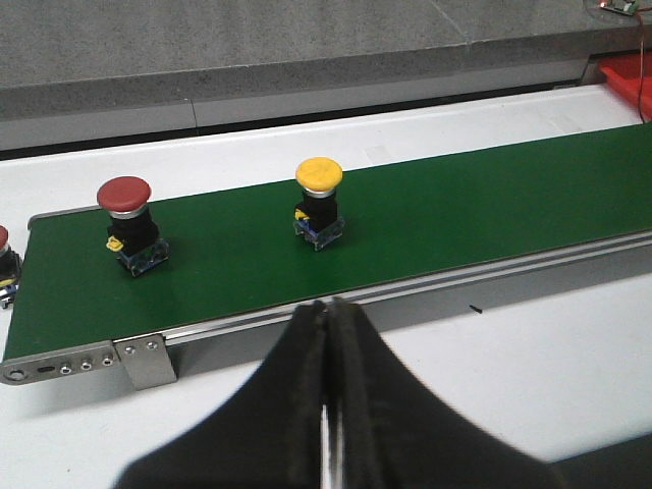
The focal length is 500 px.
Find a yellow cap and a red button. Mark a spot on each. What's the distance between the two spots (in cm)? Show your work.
Yellow cap: pixel (318, 173), depth ≈ 39.2 cm
Red button: pixel (123, 194), depth ≈ 37.3 cm
Gap across the image ≈ 14.5 cm
Depth gap = 39.2 - 37.3 = 1.9 cm
Total distance = √(gap across the image² + depth gap²) = √(14.5² + 1.9²) = 14.6 cm
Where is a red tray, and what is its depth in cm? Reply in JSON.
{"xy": [621, 70], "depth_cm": 76.9}
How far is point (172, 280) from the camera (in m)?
0.408
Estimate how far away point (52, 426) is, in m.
0.392
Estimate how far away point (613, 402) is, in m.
0.411
